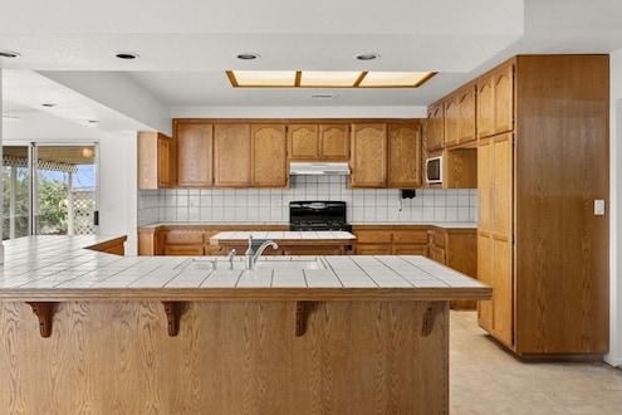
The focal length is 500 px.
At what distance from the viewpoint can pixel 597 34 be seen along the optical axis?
3.26m

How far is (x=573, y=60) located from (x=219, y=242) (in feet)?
10.4

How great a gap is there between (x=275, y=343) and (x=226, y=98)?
3601 mm

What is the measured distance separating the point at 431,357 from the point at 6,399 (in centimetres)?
203

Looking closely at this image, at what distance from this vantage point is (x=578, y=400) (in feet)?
10.6

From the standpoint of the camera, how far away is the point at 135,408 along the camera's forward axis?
241cm

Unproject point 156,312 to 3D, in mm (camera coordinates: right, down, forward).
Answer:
(-738, 499, 2400)

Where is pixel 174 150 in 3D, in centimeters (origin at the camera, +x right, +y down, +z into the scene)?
(-166, -69, 602)

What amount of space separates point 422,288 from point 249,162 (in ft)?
13.6

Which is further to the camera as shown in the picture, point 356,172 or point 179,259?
point 356,172

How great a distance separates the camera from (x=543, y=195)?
12.4ft

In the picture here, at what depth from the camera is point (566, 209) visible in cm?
380

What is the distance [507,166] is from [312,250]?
1.77 meters

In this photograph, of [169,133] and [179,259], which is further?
[169,133]

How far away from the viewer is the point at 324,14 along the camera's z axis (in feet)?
6.78

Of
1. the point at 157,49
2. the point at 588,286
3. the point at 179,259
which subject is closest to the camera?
the point at 157,49

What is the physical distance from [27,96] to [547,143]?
3740mm

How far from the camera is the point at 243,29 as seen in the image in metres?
2.06

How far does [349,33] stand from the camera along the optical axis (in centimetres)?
209

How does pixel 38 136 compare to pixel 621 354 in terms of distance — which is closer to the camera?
pixel 621 354

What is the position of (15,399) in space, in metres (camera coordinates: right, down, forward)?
(-1.40, 0.90, 2.37)

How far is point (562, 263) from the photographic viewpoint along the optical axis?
381 centimetres

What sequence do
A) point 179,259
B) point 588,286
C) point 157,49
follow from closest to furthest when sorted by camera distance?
point 157,49 → point 179,259 → point 588,286
